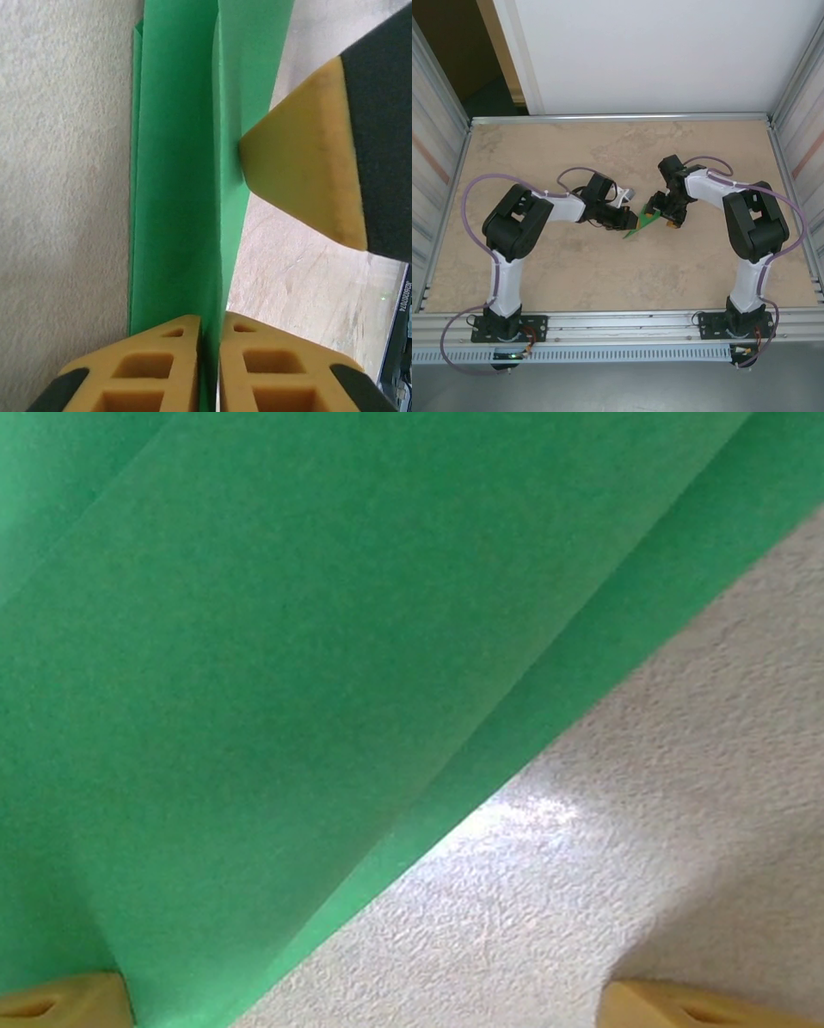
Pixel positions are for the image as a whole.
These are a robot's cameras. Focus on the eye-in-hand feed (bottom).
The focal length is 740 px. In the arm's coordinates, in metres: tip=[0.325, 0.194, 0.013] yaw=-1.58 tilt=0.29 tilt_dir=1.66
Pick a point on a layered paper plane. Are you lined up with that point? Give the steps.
Layered paper plane: at (336, 612)
Spot straight below the gripper: (385, 971)
Error right in the picture ≈ -0.002 m
Error up in the picture ≈ 0.052 m
Picture right, in the arm's axes = (cos(yaw), sin(yaw)) = (cos(-1.58), sin(-1.58)) = (-0.009, -1.000)
Picture up, in the arm's axes = (-sin(yaw), cos(yaw)) = (1.000, -0.009)
Move = error right × picture right + error up × picture up = -0.002 × (-0.009, -1.000) + 0.052 × (1.000, -0.009) = (0.052, 0.002) m
New position = tip + move = (0.325, 0.194) + (0.052, 0.002) = (0.377, 0.196) m
Distance to move = √(0.052² + 0.002²) = 0.052 m
Lined up (within 0.02 m)? 0.052 ≥ 0.02, so no
